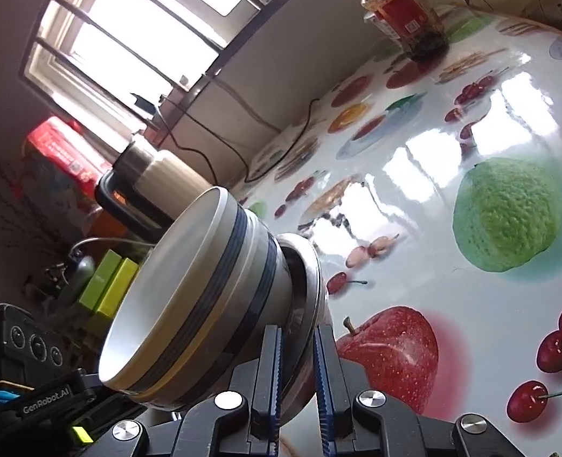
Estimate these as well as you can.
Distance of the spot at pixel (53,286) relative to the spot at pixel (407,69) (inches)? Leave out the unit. 34.2
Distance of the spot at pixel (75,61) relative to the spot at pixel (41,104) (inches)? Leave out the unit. 7.3
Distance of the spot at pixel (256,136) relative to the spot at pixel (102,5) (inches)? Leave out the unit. 22.8
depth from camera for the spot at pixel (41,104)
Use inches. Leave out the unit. 29.5
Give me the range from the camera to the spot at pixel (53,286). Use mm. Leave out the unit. 673
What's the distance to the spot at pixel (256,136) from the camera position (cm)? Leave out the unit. 77.0
